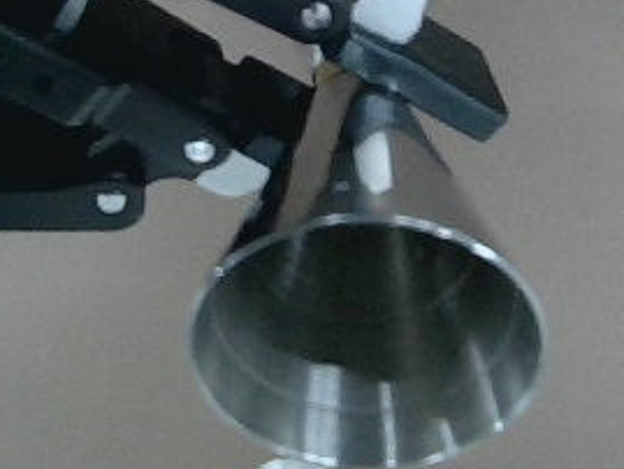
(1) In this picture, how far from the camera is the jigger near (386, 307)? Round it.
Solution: 17 cm
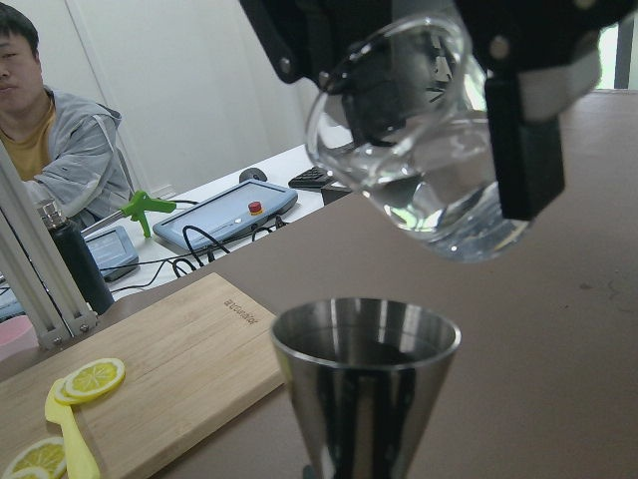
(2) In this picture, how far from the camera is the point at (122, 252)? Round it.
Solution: 100 cm
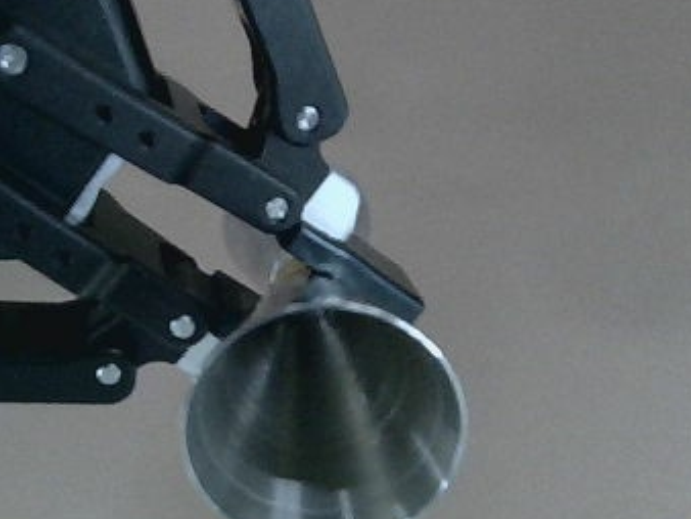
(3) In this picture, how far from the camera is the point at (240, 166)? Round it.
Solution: 18 cm
